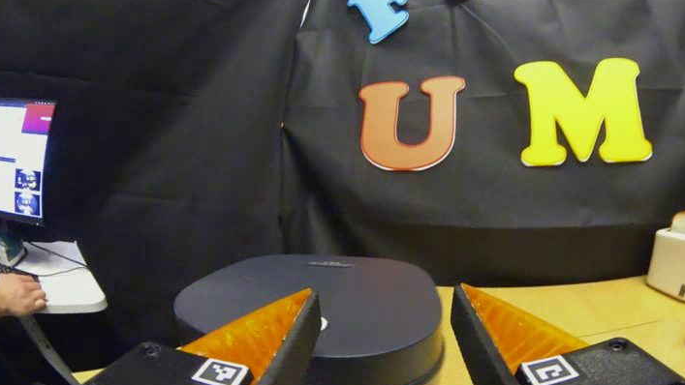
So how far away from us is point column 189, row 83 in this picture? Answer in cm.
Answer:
78.1 centimetres
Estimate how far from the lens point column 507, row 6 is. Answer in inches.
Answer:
23.2 inches
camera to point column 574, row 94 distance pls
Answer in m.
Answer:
0.507 metres
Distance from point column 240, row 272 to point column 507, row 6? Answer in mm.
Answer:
896 millimetres
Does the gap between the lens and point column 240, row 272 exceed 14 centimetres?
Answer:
yes
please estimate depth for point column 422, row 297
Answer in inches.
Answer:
9.4 inches
